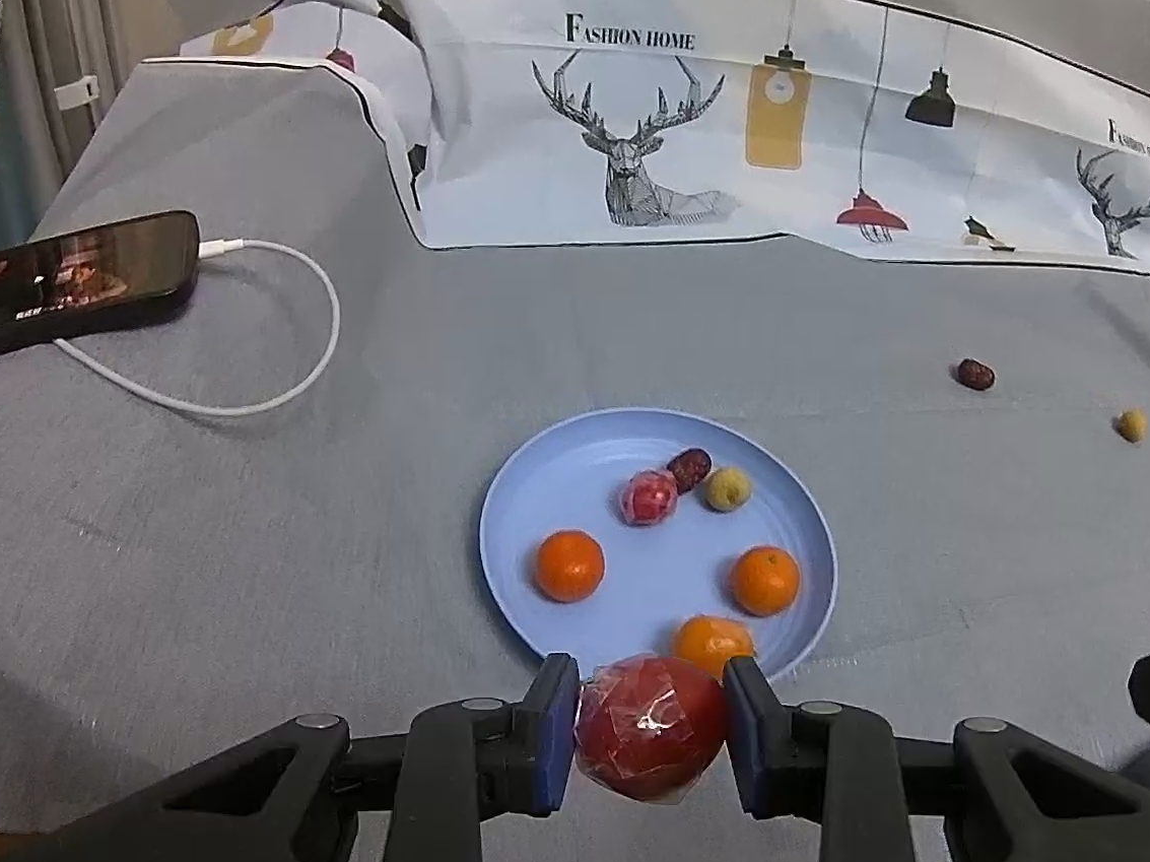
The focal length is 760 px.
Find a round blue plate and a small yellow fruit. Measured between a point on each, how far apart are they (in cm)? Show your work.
Round blue plate: pixel (566, 474), depth ≈ 44.5 cm
Small yellow fruit: pixel (725, 487), depth ≈ 44.4 cm
Difference in the image plane ≈ 9.4 cm
Depth difference = 44.5 − 44.4 = 0.1 cm
Total distance = √(difference in the image plane² + depth difference²) = √(9.4² + 0.1²) = 9.4 cm
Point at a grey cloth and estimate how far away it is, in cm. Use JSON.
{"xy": [105, 589], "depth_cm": 21.5}
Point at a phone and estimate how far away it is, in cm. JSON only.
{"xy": [132, 272], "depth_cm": 26.8}
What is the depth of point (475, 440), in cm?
45.3
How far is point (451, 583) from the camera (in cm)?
37.9
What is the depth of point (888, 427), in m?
0.532
